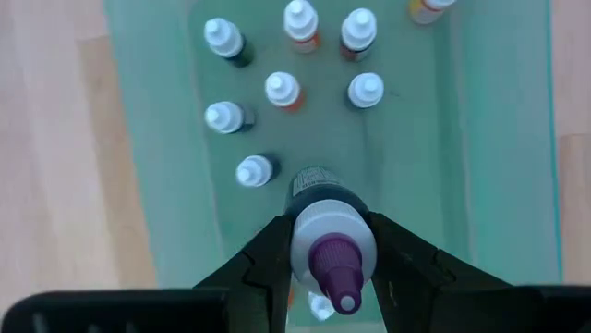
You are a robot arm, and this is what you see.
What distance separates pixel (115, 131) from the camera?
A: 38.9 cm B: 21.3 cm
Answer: B
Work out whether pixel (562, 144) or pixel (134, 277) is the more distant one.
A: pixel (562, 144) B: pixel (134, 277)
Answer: B
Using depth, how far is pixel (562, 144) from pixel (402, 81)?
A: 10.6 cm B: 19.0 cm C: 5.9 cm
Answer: A
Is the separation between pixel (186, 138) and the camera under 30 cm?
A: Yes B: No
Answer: A
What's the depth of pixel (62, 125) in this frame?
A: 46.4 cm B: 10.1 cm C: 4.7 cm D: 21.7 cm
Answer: D
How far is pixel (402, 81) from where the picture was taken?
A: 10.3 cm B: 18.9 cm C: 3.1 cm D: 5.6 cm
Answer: B
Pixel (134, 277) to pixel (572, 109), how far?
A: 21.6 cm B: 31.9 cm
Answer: B
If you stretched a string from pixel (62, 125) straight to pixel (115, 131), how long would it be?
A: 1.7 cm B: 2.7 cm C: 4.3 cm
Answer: C
